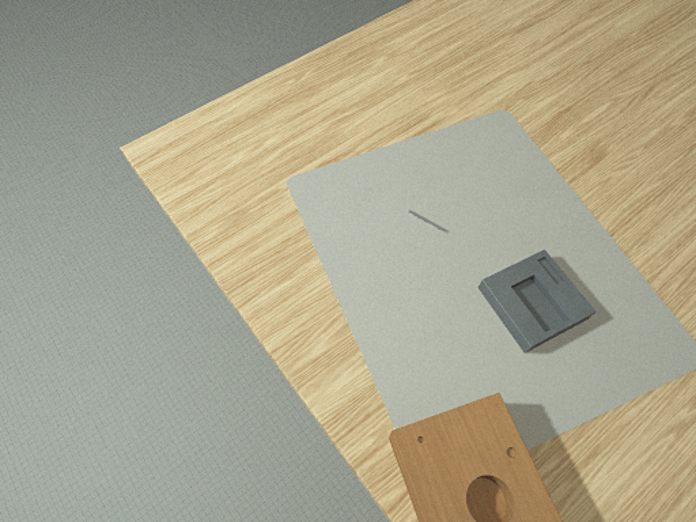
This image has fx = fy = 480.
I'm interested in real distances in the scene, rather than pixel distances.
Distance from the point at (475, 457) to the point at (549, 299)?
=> roughly 0.195m
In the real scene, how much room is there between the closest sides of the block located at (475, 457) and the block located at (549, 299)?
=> roughly 0.067m
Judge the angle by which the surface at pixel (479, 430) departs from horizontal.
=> roughly 0°
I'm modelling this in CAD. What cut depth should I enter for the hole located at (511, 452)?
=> roughly 0.003m
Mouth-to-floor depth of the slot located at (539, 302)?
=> roughly 0.010m
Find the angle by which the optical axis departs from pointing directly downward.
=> roughly 29°
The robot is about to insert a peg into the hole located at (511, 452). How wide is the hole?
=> roughly 0.009m
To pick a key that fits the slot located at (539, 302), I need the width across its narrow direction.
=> roughly 0.031m
